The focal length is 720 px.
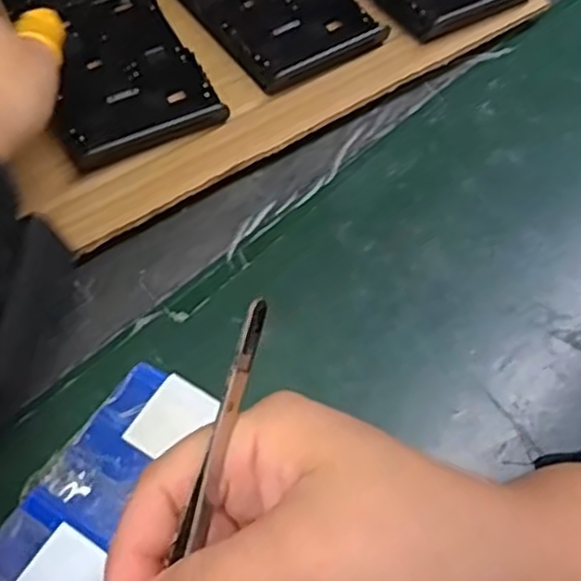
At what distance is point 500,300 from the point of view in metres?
0.31

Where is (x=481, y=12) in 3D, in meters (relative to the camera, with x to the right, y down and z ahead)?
(0.106, -0.155, 0.388)

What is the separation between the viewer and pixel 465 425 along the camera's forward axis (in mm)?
285

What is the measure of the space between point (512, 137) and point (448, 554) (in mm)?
252

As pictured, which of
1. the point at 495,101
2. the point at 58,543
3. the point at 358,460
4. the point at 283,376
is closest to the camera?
the point at 358,460

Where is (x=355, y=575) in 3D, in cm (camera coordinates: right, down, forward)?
(1.5, 6.4, 16.5)

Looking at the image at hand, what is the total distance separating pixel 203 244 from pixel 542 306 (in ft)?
0.50

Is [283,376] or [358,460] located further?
[283,376]

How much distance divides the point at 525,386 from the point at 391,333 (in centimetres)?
5.8

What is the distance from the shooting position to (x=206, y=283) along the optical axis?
1.025ft

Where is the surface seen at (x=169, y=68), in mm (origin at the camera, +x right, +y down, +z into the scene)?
(-62, -114, 363)

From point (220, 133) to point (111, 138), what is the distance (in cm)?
5.1

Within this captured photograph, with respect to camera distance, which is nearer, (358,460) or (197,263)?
(358,460)

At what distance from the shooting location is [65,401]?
288 millimetres

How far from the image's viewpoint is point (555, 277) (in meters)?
0.32

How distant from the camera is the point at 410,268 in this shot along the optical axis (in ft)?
1.05

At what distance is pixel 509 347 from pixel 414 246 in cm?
6.2

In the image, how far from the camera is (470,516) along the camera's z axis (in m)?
0.17

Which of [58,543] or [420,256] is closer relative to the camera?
[58,543]

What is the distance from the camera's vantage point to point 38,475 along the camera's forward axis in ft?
0.87

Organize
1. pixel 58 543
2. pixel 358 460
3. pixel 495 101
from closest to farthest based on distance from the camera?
pixel 358 460 < pixel 58 543 < pixel 495 101

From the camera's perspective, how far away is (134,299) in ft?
1.01

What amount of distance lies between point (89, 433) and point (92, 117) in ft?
0.51
